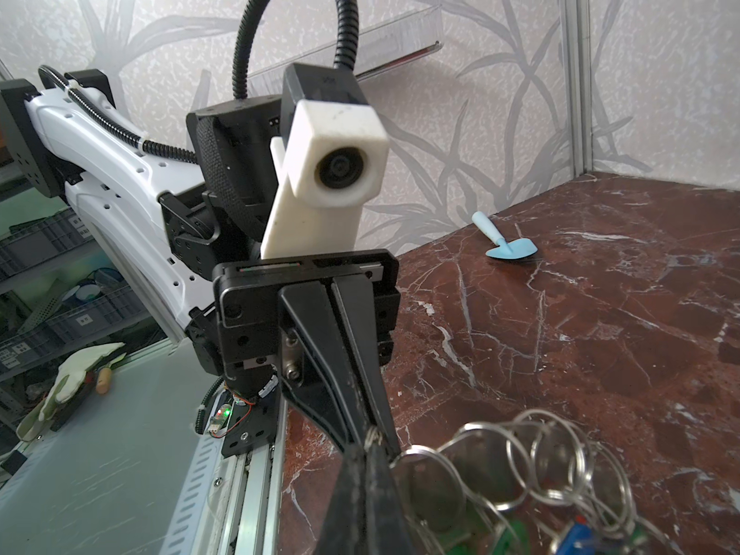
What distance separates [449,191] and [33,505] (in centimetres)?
88.8

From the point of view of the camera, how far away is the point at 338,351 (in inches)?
5.07

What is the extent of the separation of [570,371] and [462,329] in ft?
0.44

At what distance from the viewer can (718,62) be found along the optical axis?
0.48 metres

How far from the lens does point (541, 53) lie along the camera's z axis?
668 millimetres

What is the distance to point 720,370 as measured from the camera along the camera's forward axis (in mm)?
278

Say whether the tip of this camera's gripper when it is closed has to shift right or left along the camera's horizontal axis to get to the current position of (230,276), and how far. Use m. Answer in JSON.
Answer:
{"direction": "left", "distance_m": 0.062}

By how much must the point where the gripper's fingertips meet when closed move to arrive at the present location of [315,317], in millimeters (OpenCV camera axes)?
(-20, -35, 42)

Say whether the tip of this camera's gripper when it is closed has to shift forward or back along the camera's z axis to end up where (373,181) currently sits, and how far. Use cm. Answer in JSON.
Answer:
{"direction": "forward", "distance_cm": 3.8}

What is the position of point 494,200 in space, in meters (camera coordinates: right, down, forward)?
(0.301, -0.175, 0.773)

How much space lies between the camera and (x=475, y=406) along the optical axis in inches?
12.87

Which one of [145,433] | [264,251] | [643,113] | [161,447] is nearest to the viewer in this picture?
[264,251]

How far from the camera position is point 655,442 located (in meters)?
0.25

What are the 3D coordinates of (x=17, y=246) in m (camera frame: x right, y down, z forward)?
(-1.864, -0.154, 1.588)

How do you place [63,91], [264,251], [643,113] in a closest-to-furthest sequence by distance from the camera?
1. [264,251]
2. [63,91]
3. [643,113]

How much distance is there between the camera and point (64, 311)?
70.11 inches

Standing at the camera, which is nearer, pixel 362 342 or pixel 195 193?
pixel 362 342

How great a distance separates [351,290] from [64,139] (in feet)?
1.05

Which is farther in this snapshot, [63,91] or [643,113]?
[643,113]

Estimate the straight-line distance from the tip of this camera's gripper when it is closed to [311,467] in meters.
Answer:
0.28

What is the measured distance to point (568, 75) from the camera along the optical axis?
0.69 m

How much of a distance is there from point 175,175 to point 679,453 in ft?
1.50

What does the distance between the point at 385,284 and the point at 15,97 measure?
37.1 centimetres

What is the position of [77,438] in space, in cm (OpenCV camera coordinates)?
(-51.1, 26.3, 52.6)

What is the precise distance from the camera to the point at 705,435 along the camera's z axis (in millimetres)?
243

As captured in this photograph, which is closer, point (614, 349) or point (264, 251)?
point (264, 251)

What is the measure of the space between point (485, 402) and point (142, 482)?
44.1cm
